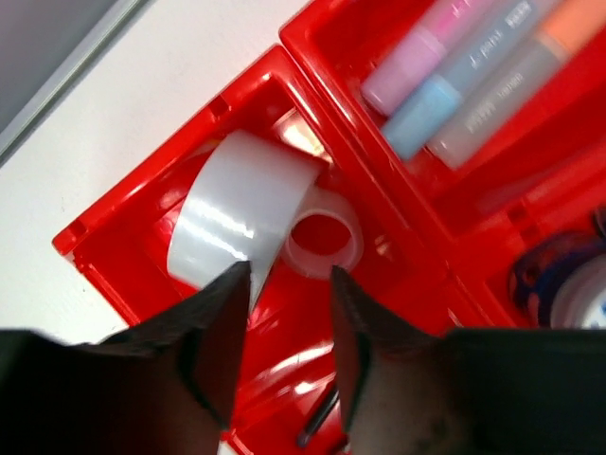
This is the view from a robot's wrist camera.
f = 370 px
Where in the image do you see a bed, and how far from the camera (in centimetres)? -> I don't see any bed in this image.
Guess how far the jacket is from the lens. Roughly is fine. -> I can't see the jacket here.
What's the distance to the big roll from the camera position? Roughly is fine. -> Estimated at 15 cm.
